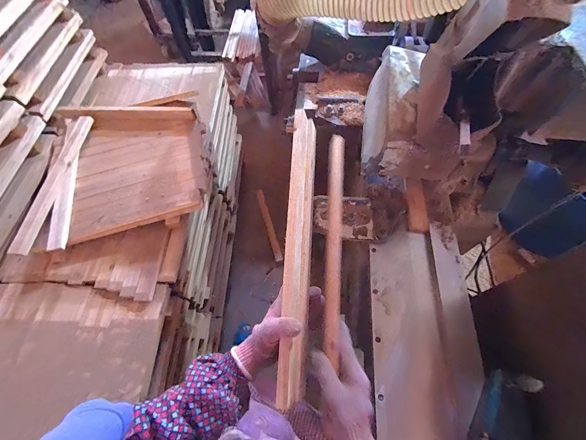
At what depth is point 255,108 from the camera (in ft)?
6.782

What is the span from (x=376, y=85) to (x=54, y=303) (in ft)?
3.560

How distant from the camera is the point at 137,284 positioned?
76.2cm

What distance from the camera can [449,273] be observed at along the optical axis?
0.615 m

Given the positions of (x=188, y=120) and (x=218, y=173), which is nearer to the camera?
(x=188, y=120)

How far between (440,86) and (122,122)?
1.012 m

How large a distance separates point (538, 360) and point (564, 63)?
556mm

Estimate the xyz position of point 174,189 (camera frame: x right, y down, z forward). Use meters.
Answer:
(-0.355, -0.092, 0.810)

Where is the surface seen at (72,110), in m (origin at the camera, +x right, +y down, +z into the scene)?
(-0.835, -0.414, 1.028)

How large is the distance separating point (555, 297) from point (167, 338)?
2.938 ft

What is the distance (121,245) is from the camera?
0.818 meters

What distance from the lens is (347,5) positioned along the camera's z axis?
0.652m

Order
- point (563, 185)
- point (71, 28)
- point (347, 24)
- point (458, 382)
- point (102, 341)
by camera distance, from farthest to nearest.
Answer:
point (71, 28) > point (347, 24) > point (563, 185) > point (102, 341) > point (458, 382)

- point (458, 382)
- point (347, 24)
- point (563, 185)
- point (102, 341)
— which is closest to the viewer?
point (458, 382)

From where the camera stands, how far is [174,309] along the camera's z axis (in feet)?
2.648

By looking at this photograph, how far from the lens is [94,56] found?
3.878 feet

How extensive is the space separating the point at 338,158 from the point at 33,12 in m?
1.238

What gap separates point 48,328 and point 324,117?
1.009m

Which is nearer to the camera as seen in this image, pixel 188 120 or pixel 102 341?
pixel 102 341

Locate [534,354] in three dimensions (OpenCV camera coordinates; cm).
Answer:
(45.8, 25.4, 51.3)

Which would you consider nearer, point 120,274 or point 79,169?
point 120,274

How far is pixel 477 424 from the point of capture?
47.4 cm

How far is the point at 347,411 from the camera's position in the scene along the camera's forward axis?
37.1 cm
